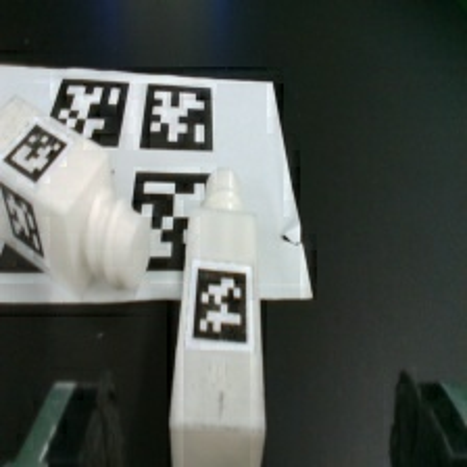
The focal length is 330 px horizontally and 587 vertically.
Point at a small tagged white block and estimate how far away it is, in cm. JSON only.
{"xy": [217, 418], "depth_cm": 10.5}
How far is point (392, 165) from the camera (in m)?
0.230
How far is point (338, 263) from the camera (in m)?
0.185
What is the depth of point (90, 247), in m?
0.148
